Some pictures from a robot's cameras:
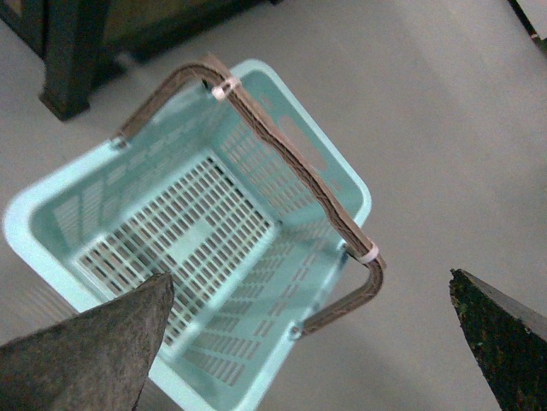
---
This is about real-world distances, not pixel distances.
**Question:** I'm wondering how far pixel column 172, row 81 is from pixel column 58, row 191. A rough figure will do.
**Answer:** 14 cm

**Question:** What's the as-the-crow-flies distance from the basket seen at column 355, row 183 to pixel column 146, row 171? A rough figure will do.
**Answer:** 30 cm

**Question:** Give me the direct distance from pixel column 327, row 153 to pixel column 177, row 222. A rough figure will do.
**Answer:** 26 cm

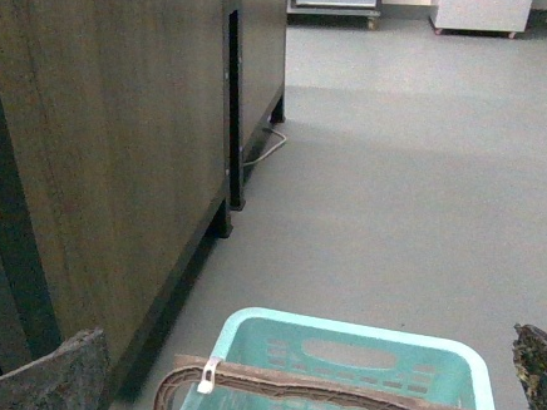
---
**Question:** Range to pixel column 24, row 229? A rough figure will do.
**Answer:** 36 cm

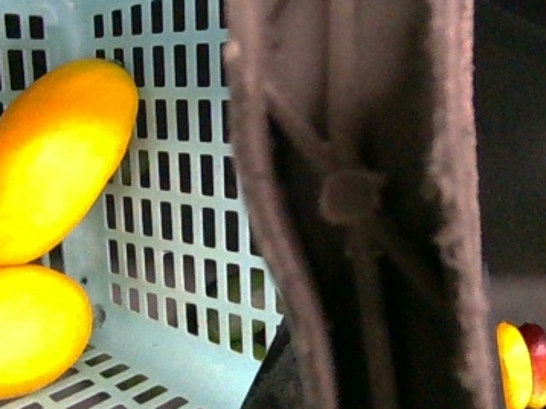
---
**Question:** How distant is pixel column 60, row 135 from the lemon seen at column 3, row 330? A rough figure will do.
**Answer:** 9 cm

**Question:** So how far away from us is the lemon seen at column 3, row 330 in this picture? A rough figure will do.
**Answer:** 27 cm

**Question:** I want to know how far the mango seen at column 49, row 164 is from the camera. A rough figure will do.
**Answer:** 27 cm

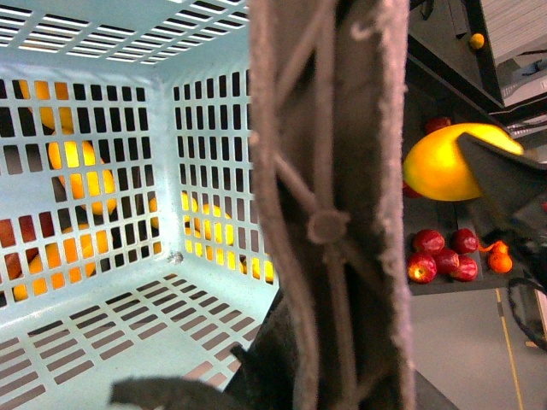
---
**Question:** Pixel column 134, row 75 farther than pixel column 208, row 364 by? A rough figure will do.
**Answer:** 6 cm

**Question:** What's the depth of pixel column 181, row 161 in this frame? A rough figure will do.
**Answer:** 35 cm

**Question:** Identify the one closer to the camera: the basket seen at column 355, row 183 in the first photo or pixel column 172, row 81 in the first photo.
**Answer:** pixel column 172, row 81 in the first photo

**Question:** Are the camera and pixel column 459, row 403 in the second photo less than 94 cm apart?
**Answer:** yep

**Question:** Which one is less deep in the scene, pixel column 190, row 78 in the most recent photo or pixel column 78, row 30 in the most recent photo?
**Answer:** pixel column 78, row 30 in the most recent photo

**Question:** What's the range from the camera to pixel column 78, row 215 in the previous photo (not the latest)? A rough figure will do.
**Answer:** 29 cm

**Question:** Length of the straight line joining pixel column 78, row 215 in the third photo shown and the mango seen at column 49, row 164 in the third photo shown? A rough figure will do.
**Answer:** 3 cm

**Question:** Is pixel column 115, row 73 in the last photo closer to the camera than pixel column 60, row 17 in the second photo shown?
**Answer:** yep

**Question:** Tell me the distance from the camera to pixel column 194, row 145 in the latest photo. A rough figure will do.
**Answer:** 34 cm

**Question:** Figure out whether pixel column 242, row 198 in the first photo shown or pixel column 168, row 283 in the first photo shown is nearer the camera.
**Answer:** pixel column 168, row 283 in the first photo shown

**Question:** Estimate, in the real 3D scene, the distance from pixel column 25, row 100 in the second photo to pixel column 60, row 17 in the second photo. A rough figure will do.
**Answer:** 8 cm

